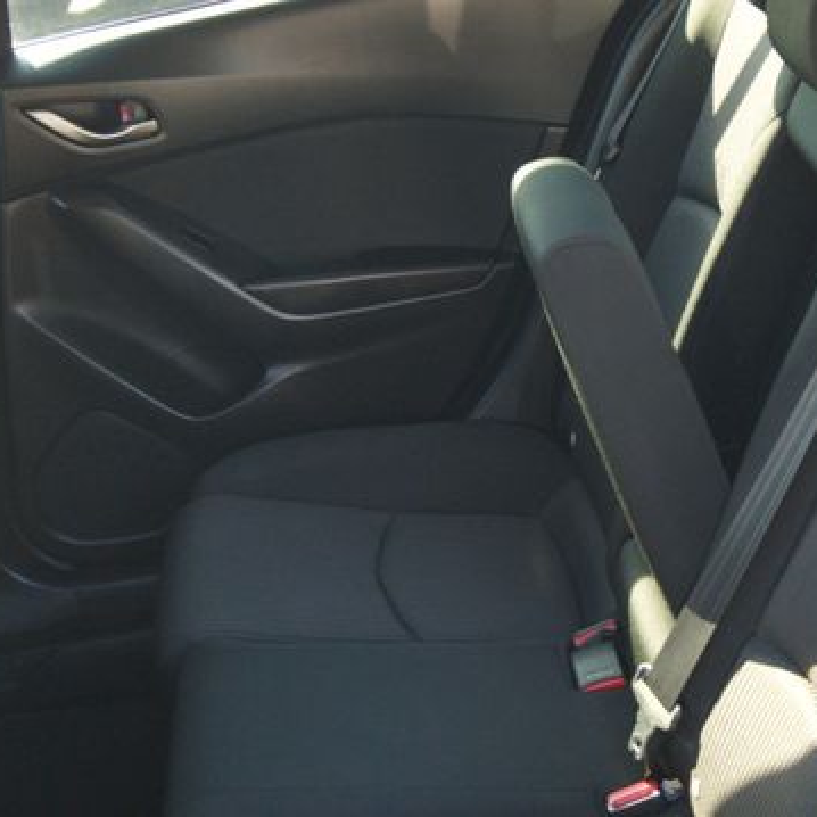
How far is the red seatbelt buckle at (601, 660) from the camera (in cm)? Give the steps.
Edges: (601, 621), (600, 692)
Actual size ≈ 7.7 cm
Apparent size = √((601 − 600)² + (692 − 621)²) = 71 px
Focal length ≈ 1730 px
Distance from the camera = focal length × actual size ÷ apparent size = 1730 × 7.7 ÷ 71 = 187.6 cm
